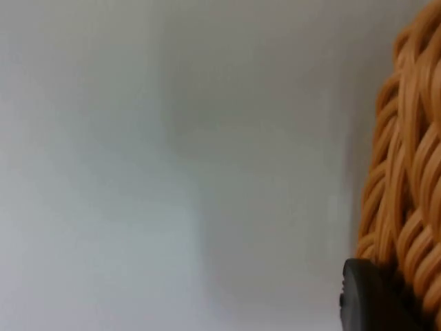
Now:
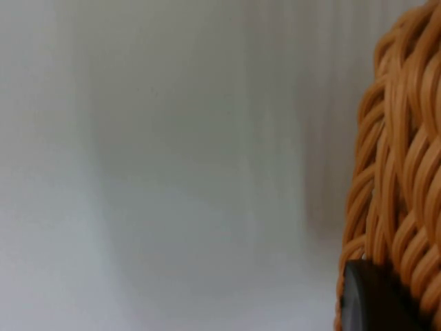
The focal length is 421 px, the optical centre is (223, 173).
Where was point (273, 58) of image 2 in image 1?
[241, 39]
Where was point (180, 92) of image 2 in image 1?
[115, 82]
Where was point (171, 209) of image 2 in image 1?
[118, 212]
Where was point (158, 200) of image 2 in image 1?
[100, 202]
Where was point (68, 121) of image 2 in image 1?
out of view
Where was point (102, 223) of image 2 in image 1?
[36, 224]
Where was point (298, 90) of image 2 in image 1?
[279, 79]
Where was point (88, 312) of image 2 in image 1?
[34, 307]
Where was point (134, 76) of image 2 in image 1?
[54, 64]
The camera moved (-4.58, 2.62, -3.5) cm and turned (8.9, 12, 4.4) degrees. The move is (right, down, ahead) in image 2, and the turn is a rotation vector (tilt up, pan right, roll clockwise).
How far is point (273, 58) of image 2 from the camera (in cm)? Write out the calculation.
Same point in image 1: (241, 39)
Lens distortion: small
With the camera's turn undone = (241, 39) rotated by (-8.9, -12, -4.4) degrees = (145, 109)
Disparity in x = 145 - 273 = -128 px
Pixels from centre = 145 - 223 = -78 px
Depth = (focal length * move right - pixels from centre * move ahead) / disparity = (421 * (-4.58) - (-78) * (-3.5)) / (-128) = (-1928.18 - 273) / (-128) = -2201.18 / (-128) = 17.2 cm
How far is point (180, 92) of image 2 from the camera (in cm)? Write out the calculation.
Same point in image 1: (115, 82)
Lens distortion: small
With the camera's turn undone = (115, 82) rotated by (-8.9, -12, -4.4) degrees = (13, 157)
Disparity in x = 13 - 180 = -167 px
Pixels from centre = 13 - 223 = -210 px
Depth = (focal length * move right - pixels from centre * move ahead) / disparity = (421 * (-4.58) - (-210) * (-3.5)) / (-167) = (-1928.18 - 735) / (-167) = -2663.18 / (-167) = 15.9 cm
